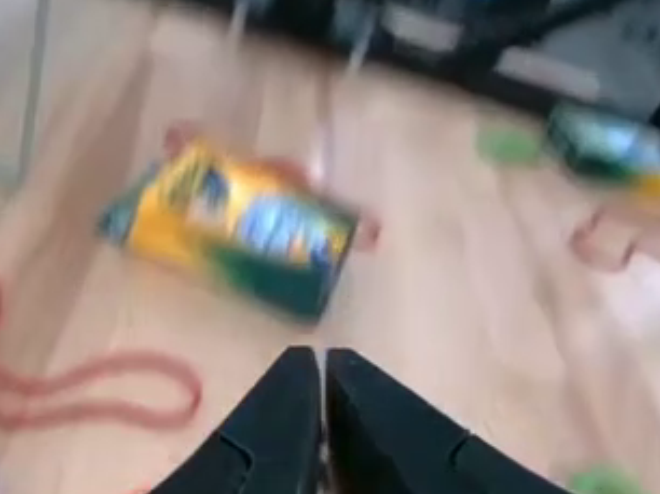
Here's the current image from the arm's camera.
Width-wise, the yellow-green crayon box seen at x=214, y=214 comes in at 11 centimetres.
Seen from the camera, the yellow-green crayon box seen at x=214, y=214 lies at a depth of 33 centimetres.
